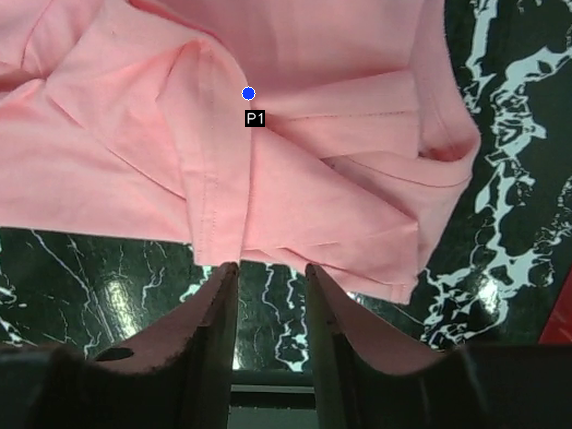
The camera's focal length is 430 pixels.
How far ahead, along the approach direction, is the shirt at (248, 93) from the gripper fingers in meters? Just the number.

0.076

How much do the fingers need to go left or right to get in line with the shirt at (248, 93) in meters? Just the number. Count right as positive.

-0.009

